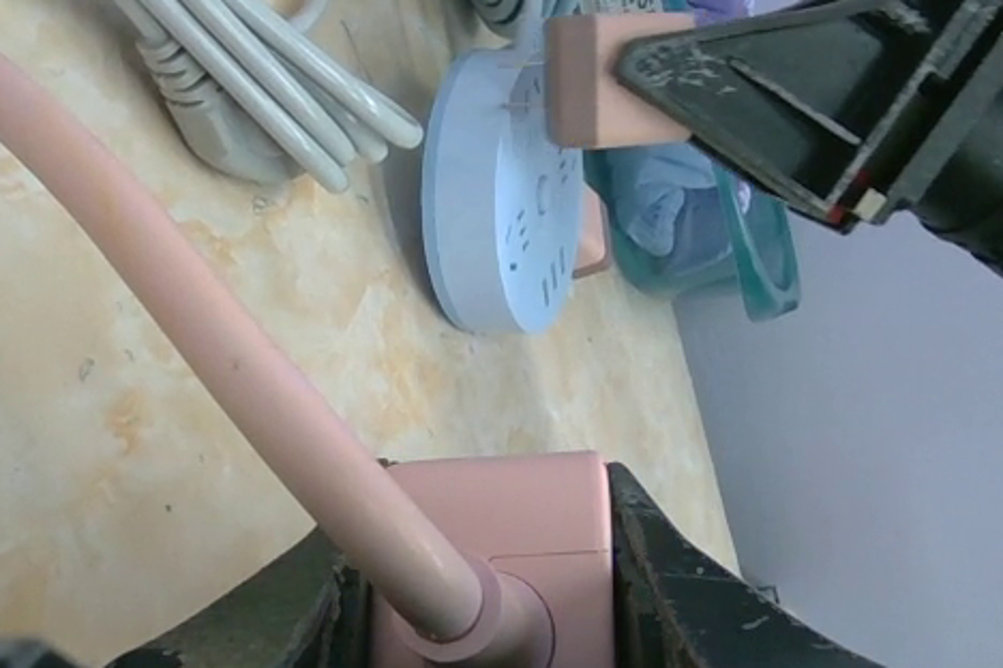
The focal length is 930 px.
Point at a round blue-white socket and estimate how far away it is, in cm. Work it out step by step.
Position in the image: (502, 178)
Endpoints: (503, 50), (503, 330)
Size in the image = 330 - 50 = 280 px
Physical size ≈ 10.1 cm
Distance = focal length × physical size / size in the image = 930 × 10.1 / 280 = 33.5 cm
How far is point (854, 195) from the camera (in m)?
0.294
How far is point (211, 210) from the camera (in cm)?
24.8
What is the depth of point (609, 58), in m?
0.288
